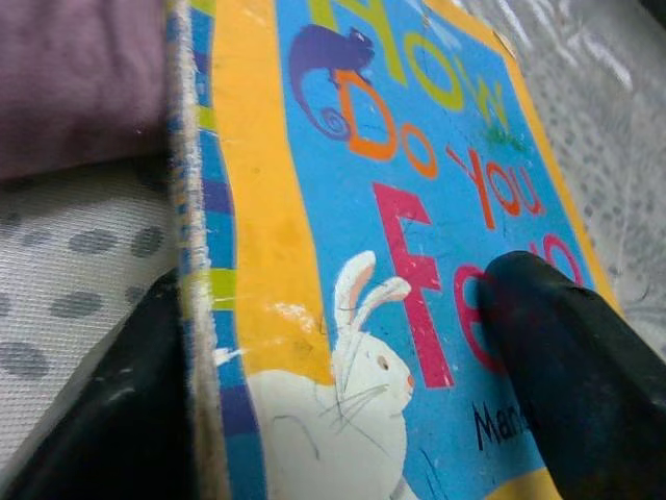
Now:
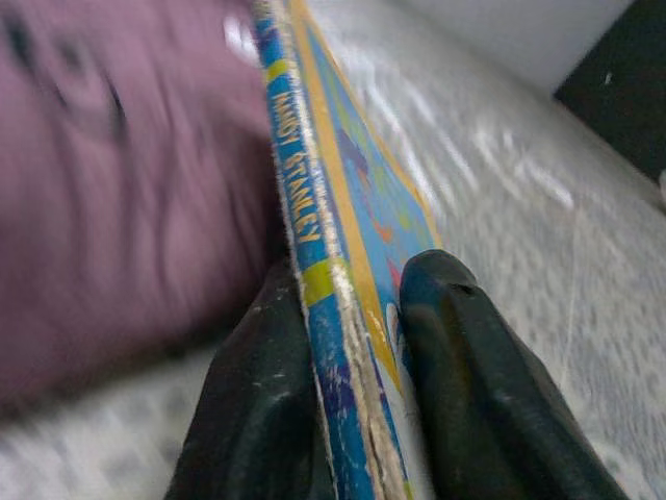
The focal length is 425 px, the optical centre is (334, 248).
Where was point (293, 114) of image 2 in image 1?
moved
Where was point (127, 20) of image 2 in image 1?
out of view
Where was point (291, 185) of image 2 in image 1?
moved
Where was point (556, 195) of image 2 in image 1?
[614, 73]
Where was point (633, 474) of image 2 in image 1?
out of view
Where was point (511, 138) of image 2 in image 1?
[567, 7]
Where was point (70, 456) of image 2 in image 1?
out of view
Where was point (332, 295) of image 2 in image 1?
moved
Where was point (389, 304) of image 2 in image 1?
moved
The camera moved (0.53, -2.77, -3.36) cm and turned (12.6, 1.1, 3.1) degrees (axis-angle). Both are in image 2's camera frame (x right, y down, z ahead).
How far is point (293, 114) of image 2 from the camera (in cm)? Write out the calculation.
Same point in image 1: it moved, so can't triangulate
Depth by eye ≈ 8.2 cm
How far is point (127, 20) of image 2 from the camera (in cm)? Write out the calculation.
Same point in image 1: out of view, so can't triangulate
Depth by eye ≈ 21.2 cm
